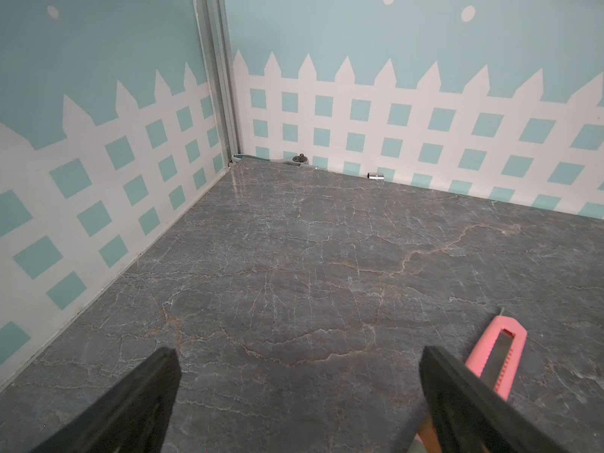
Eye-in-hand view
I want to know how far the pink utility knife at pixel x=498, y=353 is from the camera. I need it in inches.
8.2 inches
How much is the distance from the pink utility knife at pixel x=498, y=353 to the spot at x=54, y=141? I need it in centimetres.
42.6 centimetres
